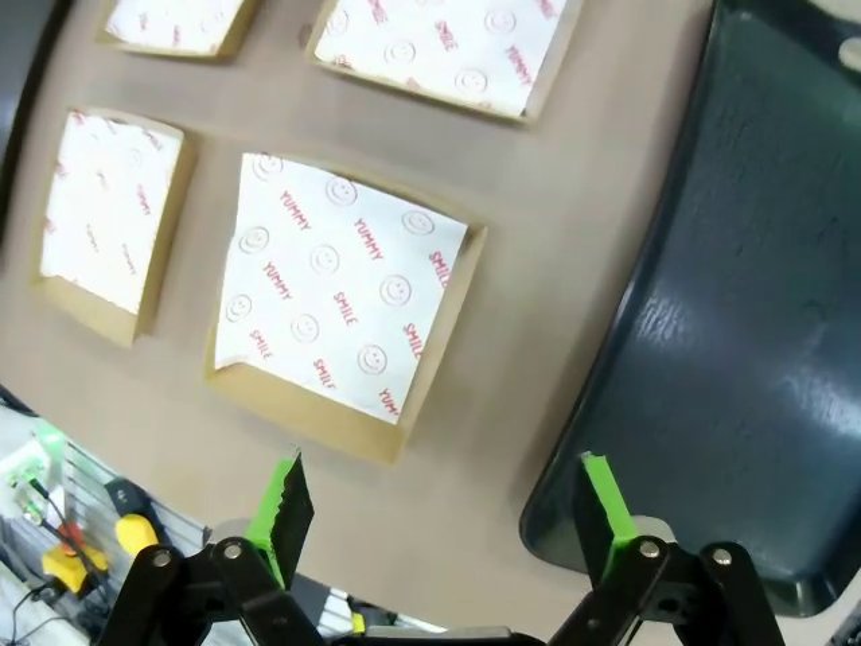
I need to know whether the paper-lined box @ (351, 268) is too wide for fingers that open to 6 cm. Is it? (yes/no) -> yes
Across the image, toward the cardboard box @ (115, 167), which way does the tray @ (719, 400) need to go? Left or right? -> left
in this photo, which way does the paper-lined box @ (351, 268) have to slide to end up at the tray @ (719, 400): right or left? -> right
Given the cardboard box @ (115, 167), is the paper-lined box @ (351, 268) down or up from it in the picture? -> down
